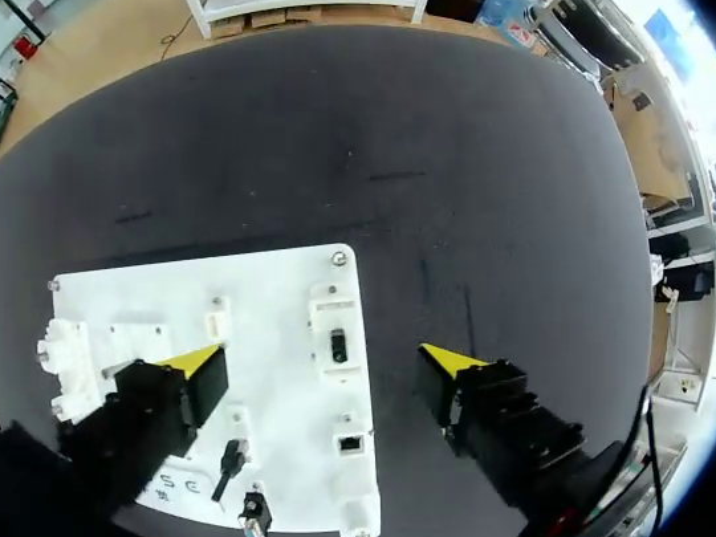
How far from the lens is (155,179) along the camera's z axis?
0.178m

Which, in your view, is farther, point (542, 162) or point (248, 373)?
point (542, 162)

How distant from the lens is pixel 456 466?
19.4cm

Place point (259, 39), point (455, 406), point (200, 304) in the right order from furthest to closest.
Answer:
point (259, 39)
point (200, 304)
point (455, 406)

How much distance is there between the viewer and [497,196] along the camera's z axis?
21.1 centimetres

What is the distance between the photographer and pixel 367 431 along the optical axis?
0.180 metres

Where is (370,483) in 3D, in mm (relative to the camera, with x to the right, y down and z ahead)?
(14, 173, 176)

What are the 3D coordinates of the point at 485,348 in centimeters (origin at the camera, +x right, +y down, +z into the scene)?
(10.3, 6.4, 20.2)

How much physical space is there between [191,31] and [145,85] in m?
1.383

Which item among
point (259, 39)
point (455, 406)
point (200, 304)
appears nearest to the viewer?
point (455, 406)

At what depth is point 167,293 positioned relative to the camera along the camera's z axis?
0.553ft

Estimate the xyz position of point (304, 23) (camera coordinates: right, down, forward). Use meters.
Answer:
(-0.221, -1.141, 0.916)

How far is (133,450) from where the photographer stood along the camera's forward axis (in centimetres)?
3.9

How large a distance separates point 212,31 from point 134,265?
4.575 ft

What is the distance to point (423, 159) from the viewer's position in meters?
0.205

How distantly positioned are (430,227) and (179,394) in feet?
0.609

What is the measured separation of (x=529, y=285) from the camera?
21.0 centimetres

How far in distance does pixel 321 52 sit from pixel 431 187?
16.3 centimetres

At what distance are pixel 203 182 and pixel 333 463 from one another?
0.237 metres

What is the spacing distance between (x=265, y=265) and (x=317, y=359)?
0.229 feet

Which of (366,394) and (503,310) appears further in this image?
(503,310)

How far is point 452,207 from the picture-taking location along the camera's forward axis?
0.205m
